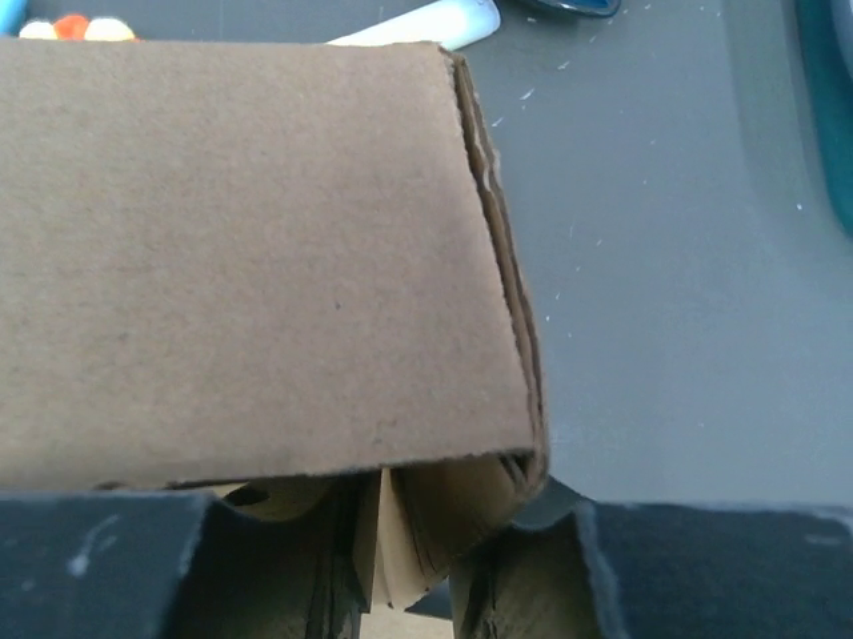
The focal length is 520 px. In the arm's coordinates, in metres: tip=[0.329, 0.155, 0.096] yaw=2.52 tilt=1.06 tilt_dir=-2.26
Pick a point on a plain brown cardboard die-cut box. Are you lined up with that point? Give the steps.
Plain brown cardboard die-cut box: pixel (261, 280)
Where the gripper would land if it went straight down: (413, 394)
Offset right in the image ≈ -0.029 m
Offset up in the image ≈ 0.009 m
Image right, in the arm's axes = (cos(yaw), sin(yaw)) = (cos(2.52), sin(2.52)) = (-0.813, 0.582)
Image up, in the arm's axes = (-sin(yaw), cos(yaw)) = (-0.582, -0.813)
Move = offset right × image right + offset up × image up = -0.029 × (-0.813, 0.582) + 0.009 × (-0.582, -0.813) = (0.018, -0.024) m
Goal = tip + move = (0.329, 0.155) + (0.018, -0.024) = (0.347, 0.131) m
Distance to move = √(0.018² + (-0.024)²) = 0.030 m
Lined up (within 0.02 m)? 0.030 ≥ 0.02, so no
